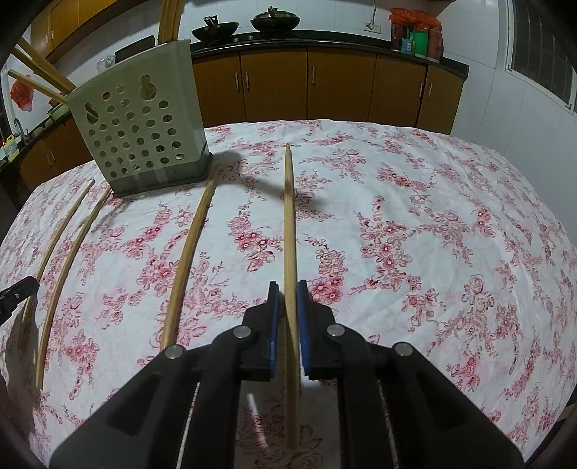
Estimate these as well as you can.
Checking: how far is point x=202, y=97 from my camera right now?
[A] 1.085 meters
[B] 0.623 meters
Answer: [A] 1.085 meters
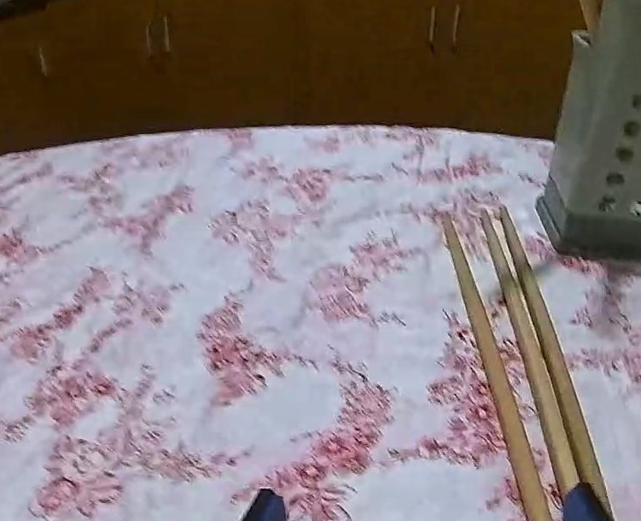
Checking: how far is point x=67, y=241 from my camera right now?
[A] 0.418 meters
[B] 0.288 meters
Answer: [B] 0.288 meters
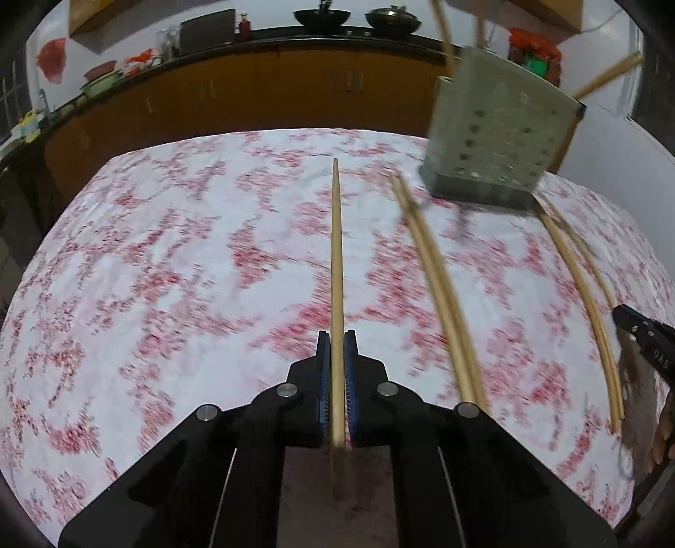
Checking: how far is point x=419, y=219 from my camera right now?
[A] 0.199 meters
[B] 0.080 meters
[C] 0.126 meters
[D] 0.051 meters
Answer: [A] 0.199 meters
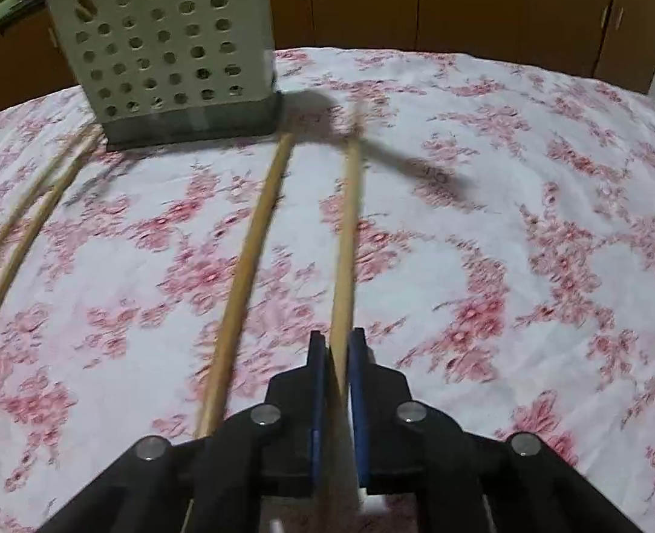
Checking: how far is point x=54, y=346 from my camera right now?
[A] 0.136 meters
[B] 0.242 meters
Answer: [A] 0.136 meters
